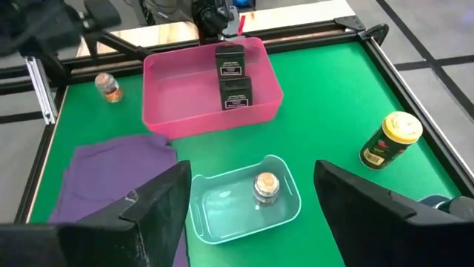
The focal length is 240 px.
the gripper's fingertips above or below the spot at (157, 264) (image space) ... above
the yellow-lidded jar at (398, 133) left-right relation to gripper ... right
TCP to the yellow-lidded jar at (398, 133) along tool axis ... 22.0 cm
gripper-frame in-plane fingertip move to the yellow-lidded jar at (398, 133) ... right by 21.9 cm and down by 6.4 cm
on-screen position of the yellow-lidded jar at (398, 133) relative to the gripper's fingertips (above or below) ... above
